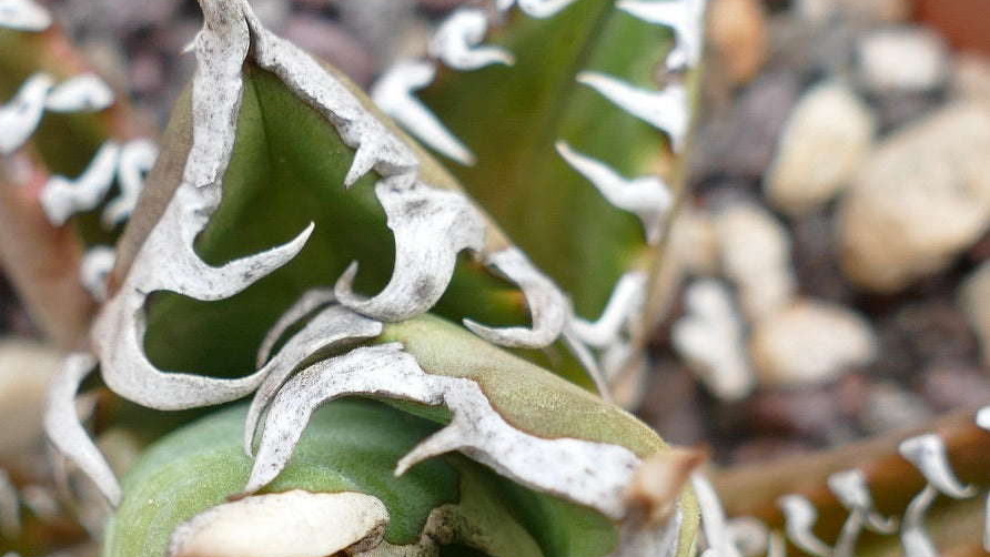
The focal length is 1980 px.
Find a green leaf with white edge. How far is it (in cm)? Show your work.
Position in the image: (292, 216)
Edge pixels: (145, 188), (566, 302)
Apparent size = √((566 − 145)² + (302 − 188)²) = 436 px
Physical size ≈ 2.9 cm
Distance = focal length × physical size ÷ apparent size = 1980 × 2.9 ÷ 436 = 13.2 cm
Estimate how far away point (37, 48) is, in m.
0.163
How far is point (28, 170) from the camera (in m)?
0.161
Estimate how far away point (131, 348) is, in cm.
13.3
